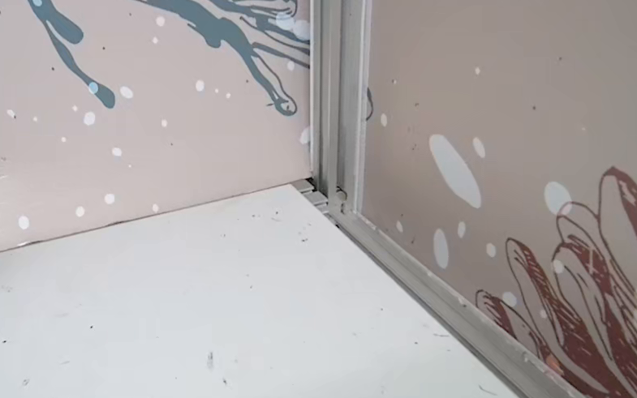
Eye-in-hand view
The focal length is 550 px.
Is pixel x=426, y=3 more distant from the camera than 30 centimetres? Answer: yes
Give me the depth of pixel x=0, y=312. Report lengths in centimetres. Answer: 33.8 centimetres
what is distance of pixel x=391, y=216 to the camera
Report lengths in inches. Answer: 20.6 inches
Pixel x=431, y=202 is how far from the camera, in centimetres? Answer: 46.7 centimetres
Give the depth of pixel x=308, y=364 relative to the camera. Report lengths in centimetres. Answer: 30.9 centimetres
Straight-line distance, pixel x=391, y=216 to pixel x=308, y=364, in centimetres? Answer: 23.5 centimetres
